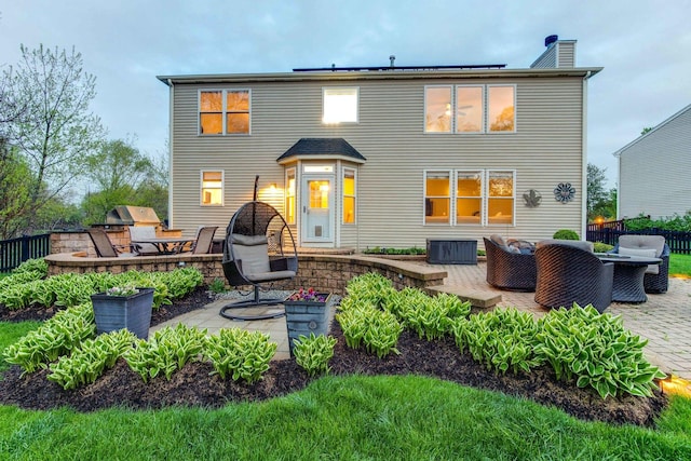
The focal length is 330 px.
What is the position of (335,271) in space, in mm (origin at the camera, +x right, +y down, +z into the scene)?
(-169, 675, 5500)

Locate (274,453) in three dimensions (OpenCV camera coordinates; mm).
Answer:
(-329, 1041, 1557)

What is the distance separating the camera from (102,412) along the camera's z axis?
1.96 m

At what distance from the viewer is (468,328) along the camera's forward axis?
8.71 ft

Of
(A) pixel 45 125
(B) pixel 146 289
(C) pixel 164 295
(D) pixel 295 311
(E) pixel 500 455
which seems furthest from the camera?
(A) pixel 45 125

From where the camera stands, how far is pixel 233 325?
3750 mm

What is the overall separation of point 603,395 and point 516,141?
8944mm

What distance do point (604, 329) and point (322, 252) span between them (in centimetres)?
647

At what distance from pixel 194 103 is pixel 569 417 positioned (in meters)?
11.1

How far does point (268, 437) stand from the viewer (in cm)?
168

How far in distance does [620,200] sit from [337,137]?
19258 mm

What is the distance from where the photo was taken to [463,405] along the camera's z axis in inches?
76.7

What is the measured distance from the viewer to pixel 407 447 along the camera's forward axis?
1604mm

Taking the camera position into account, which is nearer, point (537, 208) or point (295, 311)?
point (295, 311)

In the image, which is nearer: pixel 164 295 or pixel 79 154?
pixel 164 295

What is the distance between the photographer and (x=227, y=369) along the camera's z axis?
222 centimetres

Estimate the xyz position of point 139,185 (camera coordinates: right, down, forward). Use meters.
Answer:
(-11.11, -2.45, 18.06)

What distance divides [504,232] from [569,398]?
8.20 m

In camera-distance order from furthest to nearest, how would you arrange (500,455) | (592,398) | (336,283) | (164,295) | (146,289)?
(336,283) > (164,295) > (146,289) > (592,398) > (500,455)

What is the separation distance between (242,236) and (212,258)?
108 cm

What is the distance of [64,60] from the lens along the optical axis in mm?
9164

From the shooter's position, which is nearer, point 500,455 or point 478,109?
point 500,455

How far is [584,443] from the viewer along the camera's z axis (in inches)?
64.5
